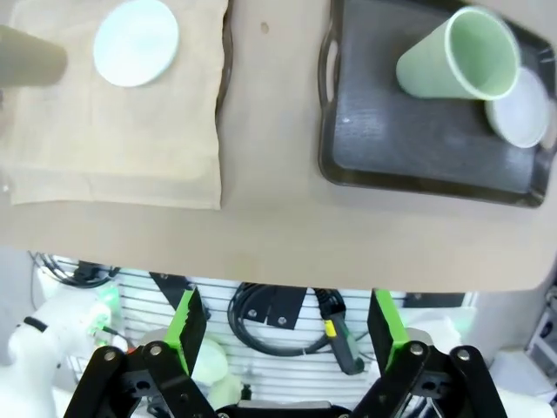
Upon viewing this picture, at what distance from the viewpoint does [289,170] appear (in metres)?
0.413

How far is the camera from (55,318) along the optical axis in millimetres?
494

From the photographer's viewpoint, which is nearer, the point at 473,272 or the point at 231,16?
the point at 231,16

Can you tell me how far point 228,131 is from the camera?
398 millimetres

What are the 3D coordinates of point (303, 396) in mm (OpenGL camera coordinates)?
(52, -458, -710)

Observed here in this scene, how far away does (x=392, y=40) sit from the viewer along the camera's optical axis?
0.359 m

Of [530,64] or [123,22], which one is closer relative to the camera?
[123,22]

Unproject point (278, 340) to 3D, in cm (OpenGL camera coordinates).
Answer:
(-0.9, -27.3, -65.7)

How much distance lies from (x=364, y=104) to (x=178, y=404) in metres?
0.390

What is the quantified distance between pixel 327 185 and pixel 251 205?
0.106 meters

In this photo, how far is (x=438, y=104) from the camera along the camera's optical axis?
15.01 inches

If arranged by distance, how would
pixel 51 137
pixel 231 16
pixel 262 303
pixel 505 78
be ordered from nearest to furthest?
pixel 505 78
pixel 231 16
pixel 51 137
pixel 262 303

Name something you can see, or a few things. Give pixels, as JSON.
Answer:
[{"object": "mint tumbler", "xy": [456, 57]}]

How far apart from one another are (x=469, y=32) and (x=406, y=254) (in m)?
0.318

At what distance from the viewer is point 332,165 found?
1.311 feet

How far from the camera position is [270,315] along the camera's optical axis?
0.623m

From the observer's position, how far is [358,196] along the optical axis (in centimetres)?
42.2

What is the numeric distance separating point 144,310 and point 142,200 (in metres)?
0.332
